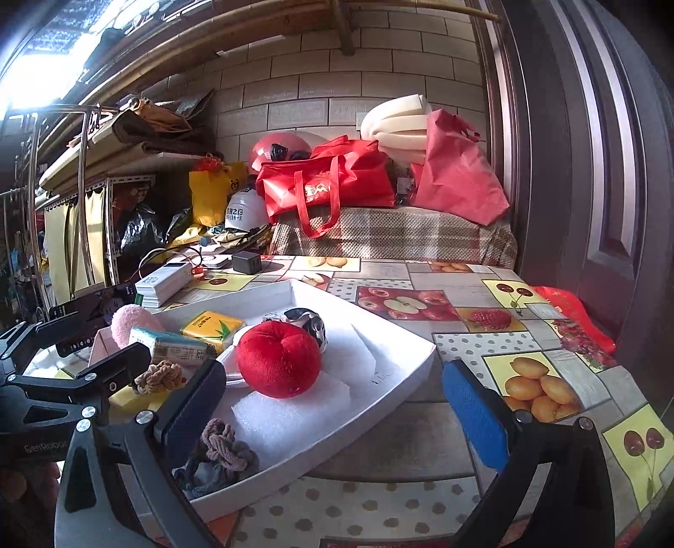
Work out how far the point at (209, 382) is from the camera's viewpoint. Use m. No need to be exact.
0.09 m

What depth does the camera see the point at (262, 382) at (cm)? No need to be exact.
17 cm

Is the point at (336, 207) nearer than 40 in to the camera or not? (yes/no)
Yes

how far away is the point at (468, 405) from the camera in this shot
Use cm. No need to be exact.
8 cm

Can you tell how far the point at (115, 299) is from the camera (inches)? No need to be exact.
11 in

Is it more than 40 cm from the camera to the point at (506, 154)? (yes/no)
Yes

